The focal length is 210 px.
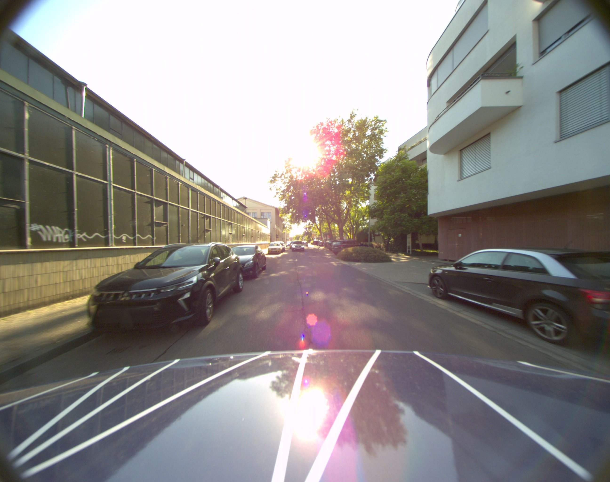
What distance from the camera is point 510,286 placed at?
377 cm

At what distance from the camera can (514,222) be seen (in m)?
9.61

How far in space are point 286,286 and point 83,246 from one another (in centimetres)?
584

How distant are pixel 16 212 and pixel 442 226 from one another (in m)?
18.4

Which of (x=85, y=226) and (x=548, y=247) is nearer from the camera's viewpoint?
(x=85, y=226)

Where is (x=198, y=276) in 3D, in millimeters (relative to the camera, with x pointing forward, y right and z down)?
(4138, -2083, 646)

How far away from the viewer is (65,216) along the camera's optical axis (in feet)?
17.2

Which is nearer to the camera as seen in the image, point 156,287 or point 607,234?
point 156,287

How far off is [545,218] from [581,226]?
1112 millimetres

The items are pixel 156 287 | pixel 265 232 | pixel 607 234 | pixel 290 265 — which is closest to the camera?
pixel 156 287

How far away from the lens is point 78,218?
5494mm

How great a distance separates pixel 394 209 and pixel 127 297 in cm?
1914

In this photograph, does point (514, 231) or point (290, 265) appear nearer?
point (514, 231)

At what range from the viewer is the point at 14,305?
4194 mm

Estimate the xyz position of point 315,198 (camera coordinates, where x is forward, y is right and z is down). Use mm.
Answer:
(28790, 1279, -5989)

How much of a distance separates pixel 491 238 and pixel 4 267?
16.6 m

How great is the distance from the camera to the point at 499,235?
1038 centimetres

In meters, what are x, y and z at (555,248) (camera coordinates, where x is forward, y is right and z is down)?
(8.05, 9.35, 0.21)

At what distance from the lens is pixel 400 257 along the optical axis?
19.0 meters

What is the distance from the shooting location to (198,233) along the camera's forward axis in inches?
492

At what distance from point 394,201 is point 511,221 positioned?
31.5 feet

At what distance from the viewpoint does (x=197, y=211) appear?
12.3 m

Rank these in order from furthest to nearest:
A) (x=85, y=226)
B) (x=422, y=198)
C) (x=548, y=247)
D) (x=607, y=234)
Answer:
(x=422, y=198), (x=548, y=247), (x=607, y=234), (x=85, y=226)
